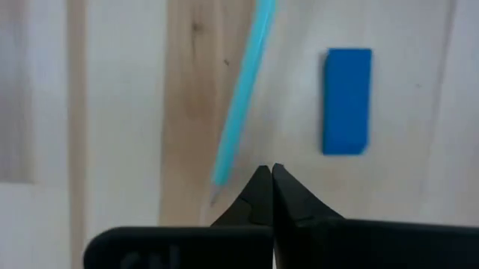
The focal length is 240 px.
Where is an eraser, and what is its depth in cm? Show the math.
Pixel: (348, 60)
Edges: (345, 154), (348, 48)
Size in the image = √((348 − 345)² + (154 − 48)²) = 106 px
Real size ≈ 4.8 cm
Distance = focal length × real size ÷ size in the image = 240 × 4.8 ÷ 106 = 10.9 cm
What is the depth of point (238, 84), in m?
0.110
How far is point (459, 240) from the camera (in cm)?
3.4
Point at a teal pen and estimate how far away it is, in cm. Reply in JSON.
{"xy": [260, 19], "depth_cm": 10.7}
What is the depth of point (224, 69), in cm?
10.9
